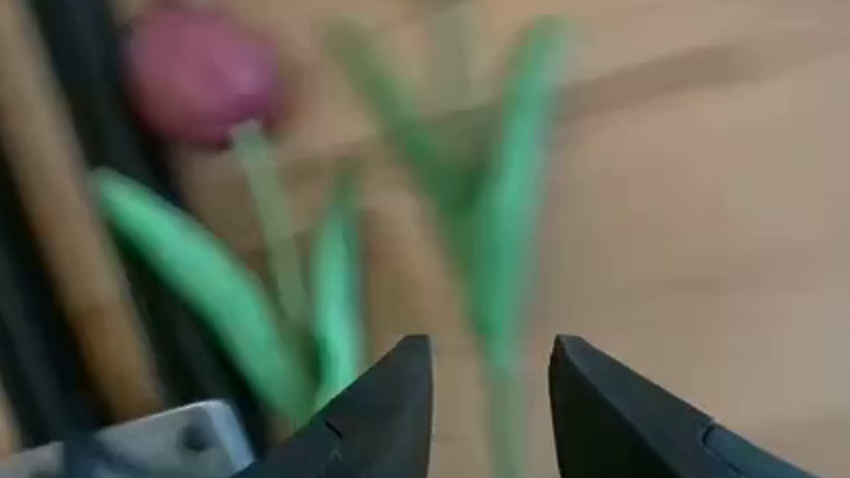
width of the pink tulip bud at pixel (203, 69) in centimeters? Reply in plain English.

To fit around the pink tulip bud at pixel (203, 69), the fingers should spread 5.3 cm.

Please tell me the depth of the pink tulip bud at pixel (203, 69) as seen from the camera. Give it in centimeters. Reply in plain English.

From where the picture was taken, the pink tulip bud at pixel (203, 69) is about 20.2 cm away.

